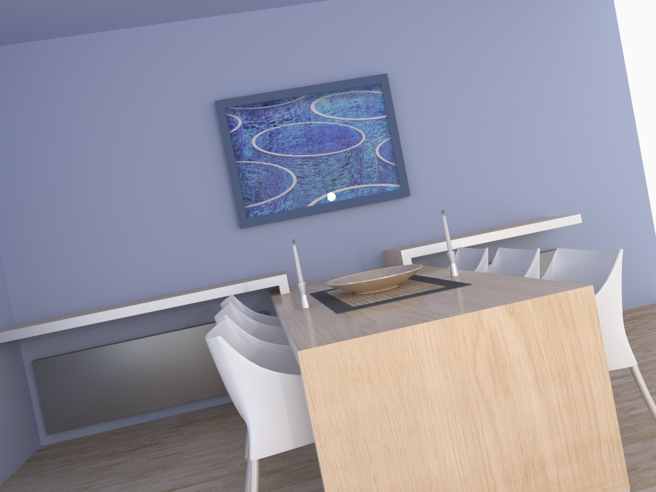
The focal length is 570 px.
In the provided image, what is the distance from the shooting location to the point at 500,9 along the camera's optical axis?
4.31 meters

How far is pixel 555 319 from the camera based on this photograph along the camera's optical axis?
187cm

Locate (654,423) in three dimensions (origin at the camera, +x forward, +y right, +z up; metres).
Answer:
(2.40, 1.38, -0.75)

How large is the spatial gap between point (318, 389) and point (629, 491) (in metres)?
1.12

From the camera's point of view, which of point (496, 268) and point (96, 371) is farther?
point (96, 371)

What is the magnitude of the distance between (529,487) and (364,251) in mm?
2456

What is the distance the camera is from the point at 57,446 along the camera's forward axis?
3.76 metres

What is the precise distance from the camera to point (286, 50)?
13.4 feet

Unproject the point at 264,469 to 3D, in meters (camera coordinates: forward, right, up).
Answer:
(2.72, -0.30, -1.07)

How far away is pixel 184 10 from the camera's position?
3819 mm

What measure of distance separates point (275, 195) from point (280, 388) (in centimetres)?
227

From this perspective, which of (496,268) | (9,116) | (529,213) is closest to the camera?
(496,268)

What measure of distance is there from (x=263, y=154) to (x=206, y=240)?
73cm

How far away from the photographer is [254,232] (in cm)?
405

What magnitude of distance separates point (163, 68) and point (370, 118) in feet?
4.90

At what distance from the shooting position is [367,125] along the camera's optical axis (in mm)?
4091

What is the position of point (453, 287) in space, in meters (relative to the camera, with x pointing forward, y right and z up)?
(2.42, 0.53, -0.18)

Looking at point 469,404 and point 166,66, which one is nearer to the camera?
point 469,404

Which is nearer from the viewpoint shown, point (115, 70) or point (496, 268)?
point (496, 268)

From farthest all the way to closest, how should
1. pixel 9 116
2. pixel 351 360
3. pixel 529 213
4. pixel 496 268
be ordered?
pixel 529 213, pixel 9 116, pixel 496 268, pixel 351 360

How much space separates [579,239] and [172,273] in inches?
121

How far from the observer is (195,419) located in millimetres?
3771

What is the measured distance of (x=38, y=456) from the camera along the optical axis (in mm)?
3631
